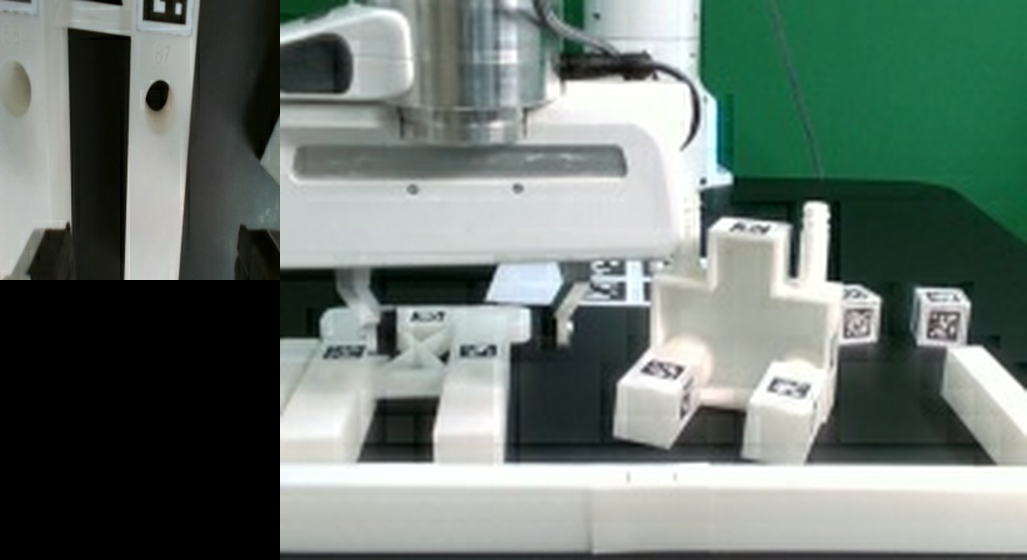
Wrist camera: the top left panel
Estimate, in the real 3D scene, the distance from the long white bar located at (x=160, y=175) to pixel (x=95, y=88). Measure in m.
0.054 meters
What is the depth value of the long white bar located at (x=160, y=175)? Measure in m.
0.102 meters
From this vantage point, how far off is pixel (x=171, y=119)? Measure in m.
0.100 meters
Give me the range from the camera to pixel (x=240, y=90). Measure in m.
0.125 meters
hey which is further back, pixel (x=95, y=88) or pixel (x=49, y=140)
pixel (x=95, y=88)
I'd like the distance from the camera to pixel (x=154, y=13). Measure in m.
0.090 meters
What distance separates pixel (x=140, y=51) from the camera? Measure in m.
0.093 meters
